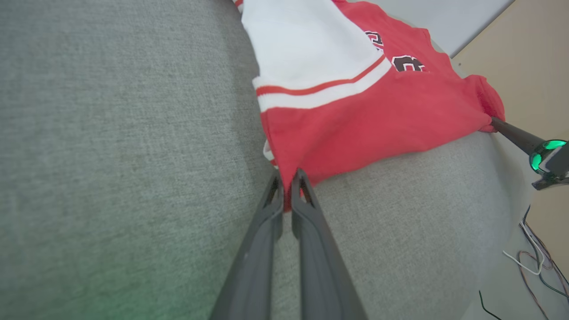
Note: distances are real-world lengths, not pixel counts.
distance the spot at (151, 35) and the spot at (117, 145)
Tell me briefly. Around 74 millimetres, point to point.
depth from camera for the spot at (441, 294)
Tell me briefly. 134 millimetres.
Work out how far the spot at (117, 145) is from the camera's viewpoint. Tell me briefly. The depth is 88 millimetres.
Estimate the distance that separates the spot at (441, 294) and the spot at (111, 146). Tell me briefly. About 201 millimetres.
